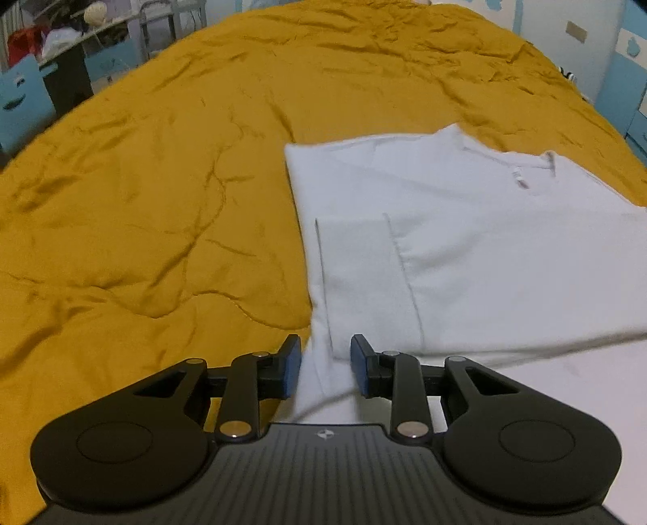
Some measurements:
1. Looking at this photo, what's the depth of pixel (207, 359)? A rough figure will do.
160 mm.
2. Who's farther from the camera here, pixel (454, 174) or pixel (218, 82)?
Pixel (218, 82).
3. How far into the scene is pixel (238, 141), counting from the camera? A rough figure will do.
301 mm.
4. How far does the camera sit from pixel (511, 156)? A rough figure will do.
299 mm.
5. For this photo, is pixel (151, 363) or pixel (71, 206) closer to the camera?
Pixel (151, 363).
6. From pixel (207, 359), how far is pixel (151, 363)? A rough figure will do.
38 mm.
